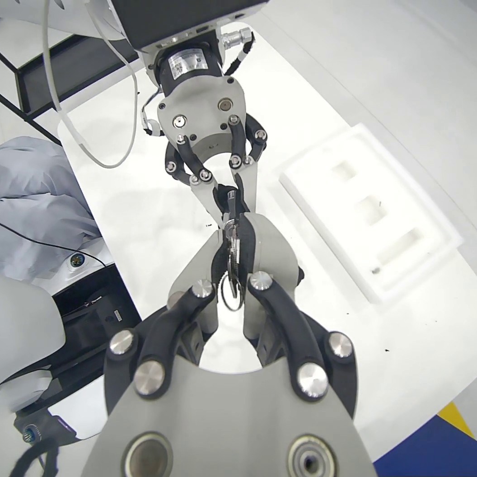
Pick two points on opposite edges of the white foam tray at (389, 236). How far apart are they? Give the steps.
True span ≈ 21.6 cm
Opposite edges: (327, 244), (414, 179)
Span in the image = sqrt((414 - 327)^2 + (244 - 179)^2) = 109 px
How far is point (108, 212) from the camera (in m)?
0.473
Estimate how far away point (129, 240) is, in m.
0.458
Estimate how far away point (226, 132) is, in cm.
17.4
